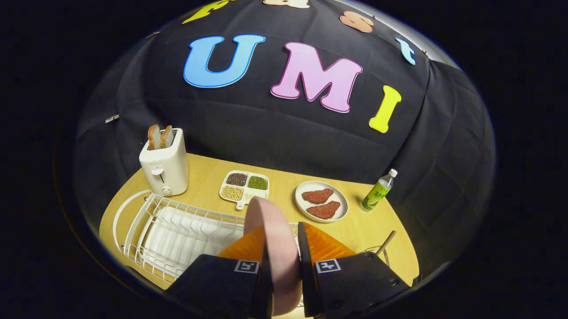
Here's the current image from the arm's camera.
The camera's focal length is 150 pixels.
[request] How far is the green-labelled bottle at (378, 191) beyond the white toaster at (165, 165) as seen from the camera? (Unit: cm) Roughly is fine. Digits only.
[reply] 16
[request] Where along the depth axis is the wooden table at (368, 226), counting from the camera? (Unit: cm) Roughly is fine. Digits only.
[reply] 41
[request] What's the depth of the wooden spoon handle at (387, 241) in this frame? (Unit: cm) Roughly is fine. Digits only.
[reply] 23
